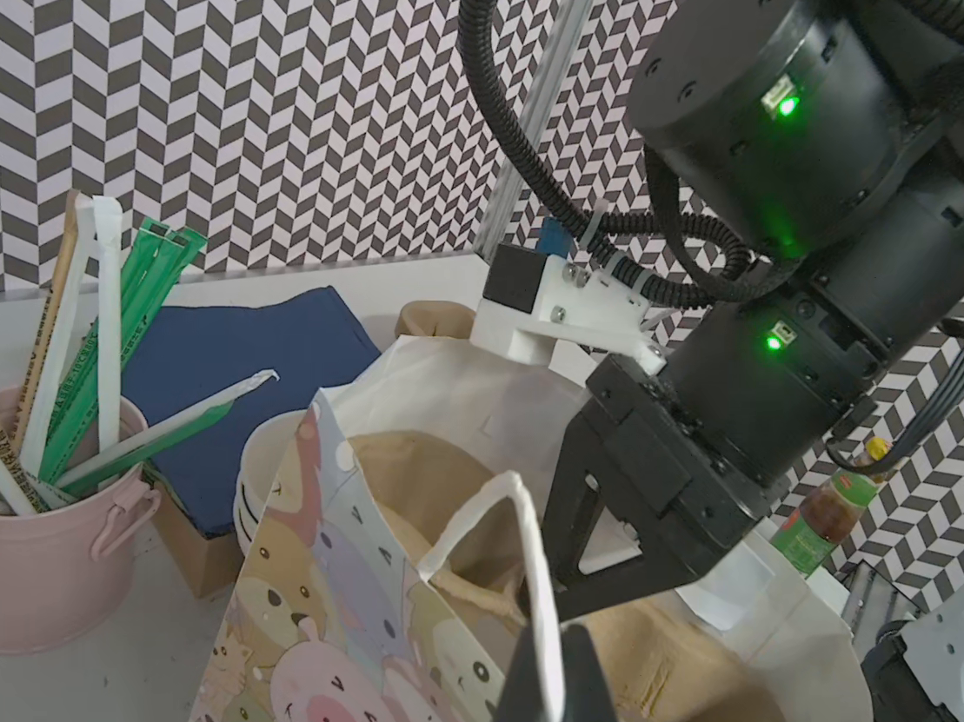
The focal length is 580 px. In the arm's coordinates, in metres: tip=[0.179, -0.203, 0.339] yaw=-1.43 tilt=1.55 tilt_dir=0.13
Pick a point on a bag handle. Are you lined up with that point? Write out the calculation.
Bag handle: at (544, 629)
Where the gripper would land if lowered vertically: (526, 642)
Offset right in the image ≈ -0.002 m
Offset up in the image ≈ -0.006 m (measured parallel to the ground, though from here the point appears above the landing spot)
Image right, in the arm's axes = (cos(yaw), sin(yaw)) = (cos(-1.43), sin(-1.43)) = (0.140, -0.990)
Image up, in the arm's axes = (-sin(yaw), cos(yaw)) = (0.990, 0.140)
Move = offset right × image right + offset up × image up = -0.002 × (0.140, -0.990) + (-0.006) × (0.990, 0.140) = (-0.006, 0.001) m
New position = tip + move = (0.179, -0.203) + (-0.006, 0.001) = (0.173, -0.202) m
Distance to move = √((-0.006)² + 0.001²) = 0.006 m
Lined up (within 0.02 m)? 0.006 < 0.02, so yes
